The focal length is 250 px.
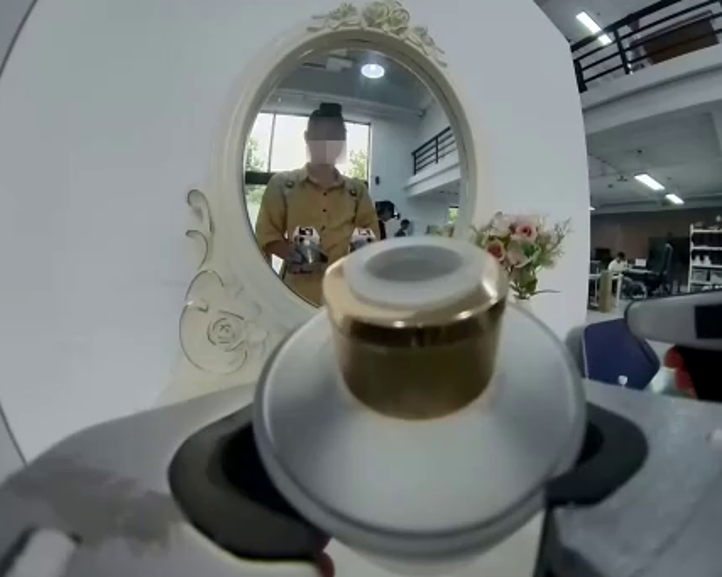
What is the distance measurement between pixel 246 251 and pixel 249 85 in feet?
0.912

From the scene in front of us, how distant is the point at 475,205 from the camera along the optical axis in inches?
18.75

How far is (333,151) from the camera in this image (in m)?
0.436

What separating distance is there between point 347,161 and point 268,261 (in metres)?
0.233

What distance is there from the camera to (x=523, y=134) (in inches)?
20.19

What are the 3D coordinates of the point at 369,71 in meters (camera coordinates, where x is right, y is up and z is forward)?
(0.000, 0.428, 0.401)

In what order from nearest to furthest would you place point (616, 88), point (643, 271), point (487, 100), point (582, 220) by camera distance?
point (487, 100) → point (582, 220) → point (616, 88) → point (643, 271)

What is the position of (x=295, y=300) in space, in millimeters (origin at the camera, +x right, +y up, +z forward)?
(-114, -22, 451)

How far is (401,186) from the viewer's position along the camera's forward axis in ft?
1.579

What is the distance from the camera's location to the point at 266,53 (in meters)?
0.328

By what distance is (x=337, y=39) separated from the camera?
0.352 meters

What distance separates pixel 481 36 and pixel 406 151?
1.396 feet

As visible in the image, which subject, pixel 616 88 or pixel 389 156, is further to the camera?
pixel 616 88

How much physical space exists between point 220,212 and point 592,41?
3.785m

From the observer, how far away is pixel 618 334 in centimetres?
65.7

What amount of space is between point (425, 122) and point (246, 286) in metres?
0.473

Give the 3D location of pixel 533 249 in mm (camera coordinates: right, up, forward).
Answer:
(299, 60, 379)

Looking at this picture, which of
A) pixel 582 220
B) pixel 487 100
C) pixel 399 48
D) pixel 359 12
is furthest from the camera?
pixel 582 220

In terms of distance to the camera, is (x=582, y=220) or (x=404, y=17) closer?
(x=404, y=17)

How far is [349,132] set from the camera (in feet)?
1.424

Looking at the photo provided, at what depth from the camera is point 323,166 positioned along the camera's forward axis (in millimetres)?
437

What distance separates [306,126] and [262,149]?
0.092 metres

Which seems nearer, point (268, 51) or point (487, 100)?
point (268, 51)
